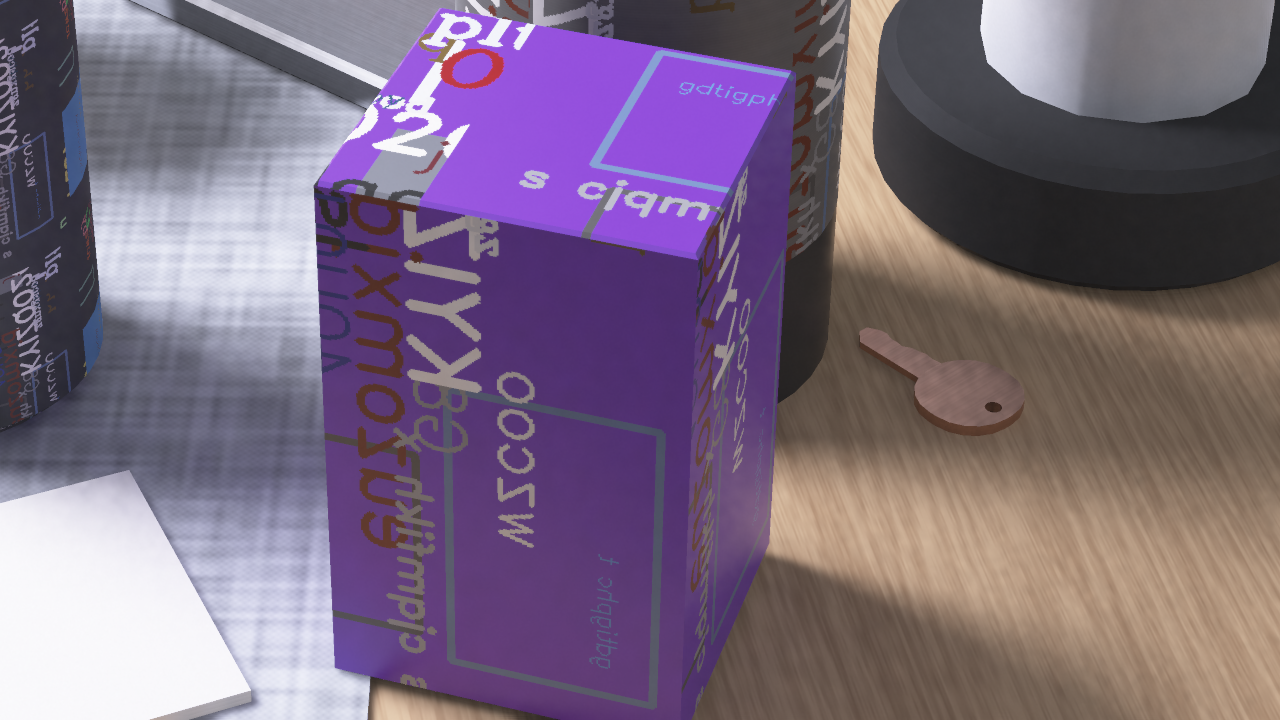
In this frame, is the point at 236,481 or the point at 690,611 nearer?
the point at 690,611

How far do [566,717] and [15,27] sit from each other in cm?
18.4

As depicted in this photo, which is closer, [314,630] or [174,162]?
[314,630]

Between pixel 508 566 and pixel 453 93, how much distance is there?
0.309ft

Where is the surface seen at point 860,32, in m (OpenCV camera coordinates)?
(0.060, -0.089, 0.911)

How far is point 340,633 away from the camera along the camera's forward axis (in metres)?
0.690

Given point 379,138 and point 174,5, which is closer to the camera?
point 379,138

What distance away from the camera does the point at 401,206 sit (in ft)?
2.037

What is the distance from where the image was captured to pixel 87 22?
90.3cm

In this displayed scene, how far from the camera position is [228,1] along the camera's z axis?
2.921ft

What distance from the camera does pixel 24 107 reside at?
711mm

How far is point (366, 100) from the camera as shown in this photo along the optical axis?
0.866m

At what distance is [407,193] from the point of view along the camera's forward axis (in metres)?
0.621

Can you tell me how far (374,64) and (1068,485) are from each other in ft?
0.739

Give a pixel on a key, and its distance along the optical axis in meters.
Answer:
[952, 387], 0.778 meters

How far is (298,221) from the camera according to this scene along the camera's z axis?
0.829 meters

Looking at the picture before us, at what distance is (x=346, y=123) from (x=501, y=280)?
0.251 m

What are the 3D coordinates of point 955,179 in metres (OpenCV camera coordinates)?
(0.077, -0.044, 0.814)
